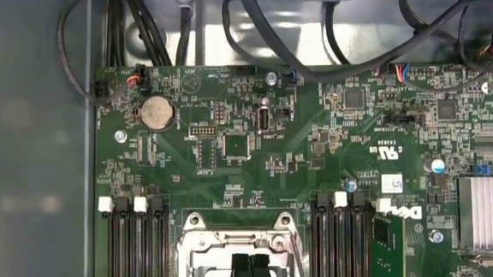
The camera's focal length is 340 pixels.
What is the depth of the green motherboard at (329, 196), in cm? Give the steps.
Real size ≈ 23.1 cm
Opposite edges: (96, 192), (480, 200)
Size in the image = √((480 - 96)² + (200 - 192)²) = 384 px
Distance from the camera = focal length · real size / size in the image = 340 · 23.1 / 384 = 20.5 cm
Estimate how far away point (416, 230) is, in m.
0.207
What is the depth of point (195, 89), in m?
0.214
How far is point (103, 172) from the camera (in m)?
0.212
